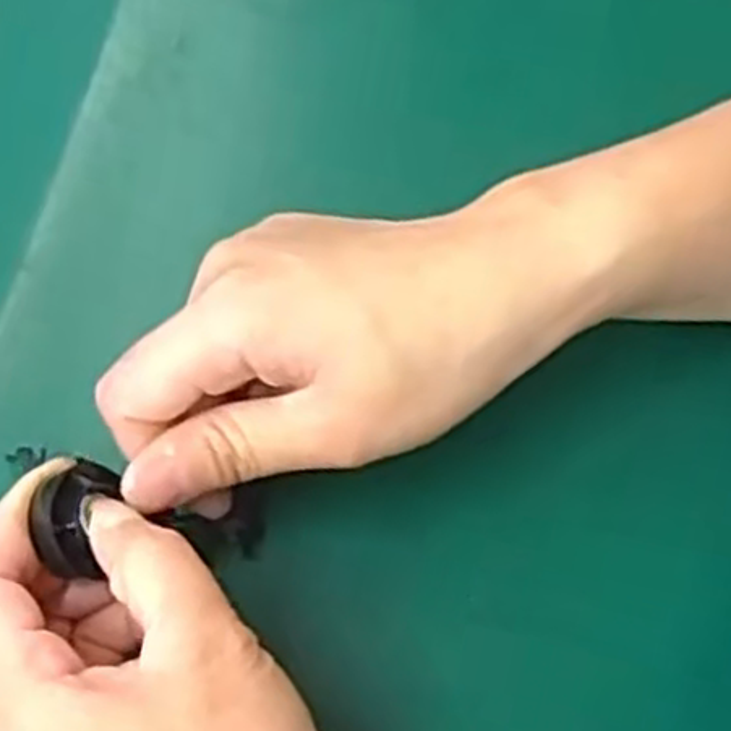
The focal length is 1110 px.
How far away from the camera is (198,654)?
23.1 cm

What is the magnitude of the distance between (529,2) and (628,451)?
170 mm

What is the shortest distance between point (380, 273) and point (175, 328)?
0.050 m

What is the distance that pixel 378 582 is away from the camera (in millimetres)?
321

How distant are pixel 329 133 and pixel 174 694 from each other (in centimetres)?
22.2

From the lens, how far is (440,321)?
267 millimetres

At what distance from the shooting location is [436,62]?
0.408 metres

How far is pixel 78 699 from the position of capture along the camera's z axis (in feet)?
0.731

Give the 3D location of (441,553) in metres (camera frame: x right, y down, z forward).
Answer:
(0.022, 0.056, 0.327)

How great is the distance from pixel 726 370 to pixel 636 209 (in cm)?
8.3

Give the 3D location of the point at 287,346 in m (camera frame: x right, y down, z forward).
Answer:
(-0.019, -0.004, 0.262)

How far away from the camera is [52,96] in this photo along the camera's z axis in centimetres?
37.5

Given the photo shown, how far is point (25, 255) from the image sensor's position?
13.60 inches

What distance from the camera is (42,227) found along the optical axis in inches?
13.77

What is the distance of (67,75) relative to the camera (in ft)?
1.242

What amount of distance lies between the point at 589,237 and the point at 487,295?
0.029m

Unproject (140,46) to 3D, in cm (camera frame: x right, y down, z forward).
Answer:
(-7.6, -10.4, 38.3)

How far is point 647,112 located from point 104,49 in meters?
0.188
